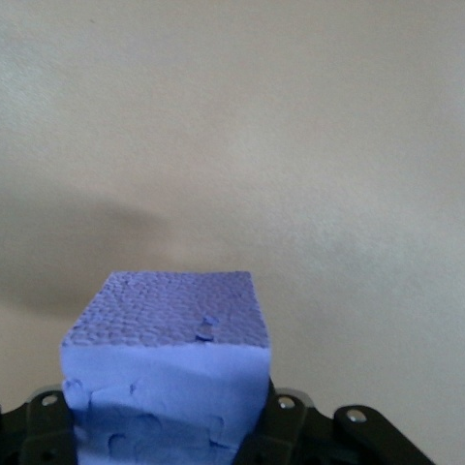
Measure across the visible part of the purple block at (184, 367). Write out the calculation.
Physical size ~ 5.8 cm
Edges: (62, 367), (268, 367)
Size in the image = 268 - 62 = 206 px
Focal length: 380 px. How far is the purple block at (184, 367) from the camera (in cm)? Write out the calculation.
Depth = focal length * physical size / size in the image = 380 * 5.8 / 206 = 10.7 cm
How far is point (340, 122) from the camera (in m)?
0.229
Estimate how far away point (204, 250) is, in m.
0.235
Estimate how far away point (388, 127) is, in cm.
23.4
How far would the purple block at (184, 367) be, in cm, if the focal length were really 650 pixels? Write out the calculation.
Depth = focal length * physical size / size in the image = 650 * 5.8 / 206 = 18.3 cm
